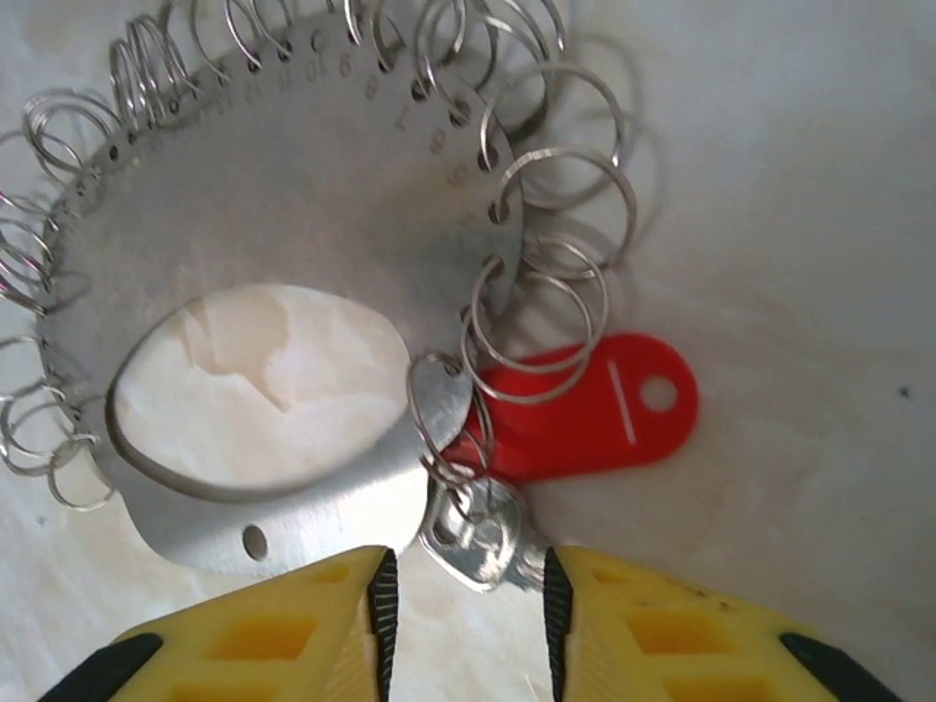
Would the gripper have to move left or right to meet the red key? right
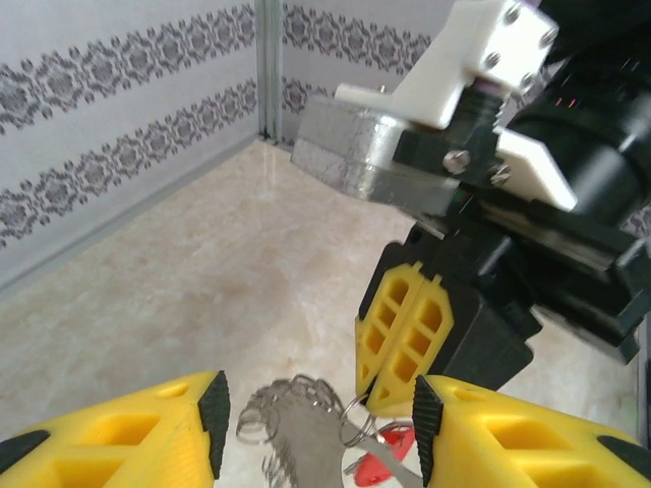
Would the gripper have to move left or right to meet the red key? right
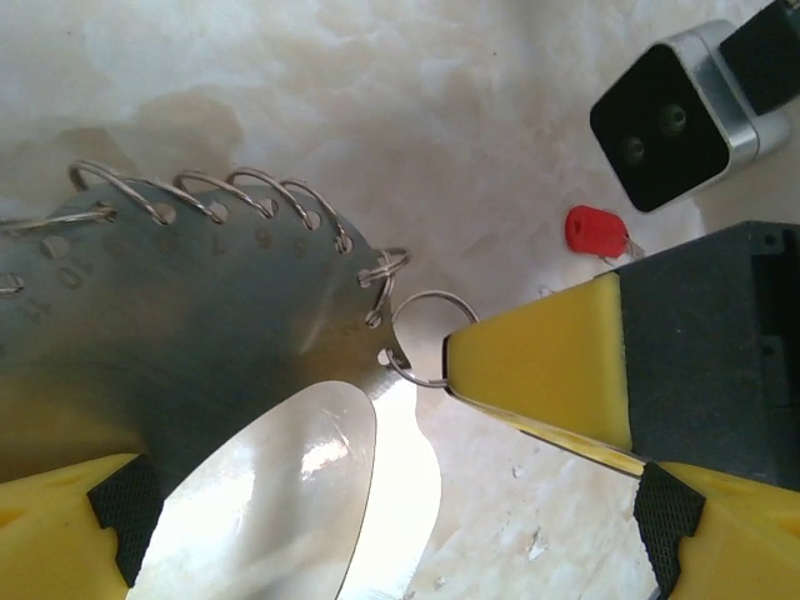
Would the gripper have to move left or right to meet the red-headed key? right
